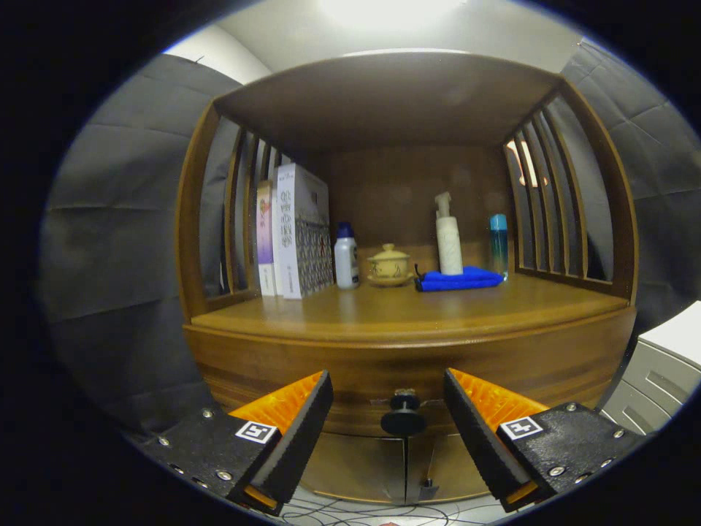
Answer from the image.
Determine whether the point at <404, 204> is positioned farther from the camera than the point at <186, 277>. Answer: yes
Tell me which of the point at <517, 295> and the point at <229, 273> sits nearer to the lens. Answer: the point at <517, 295>
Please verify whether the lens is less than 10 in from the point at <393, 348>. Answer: yes
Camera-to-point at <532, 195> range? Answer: around 13.8 in
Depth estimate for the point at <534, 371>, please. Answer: around 6.0 in
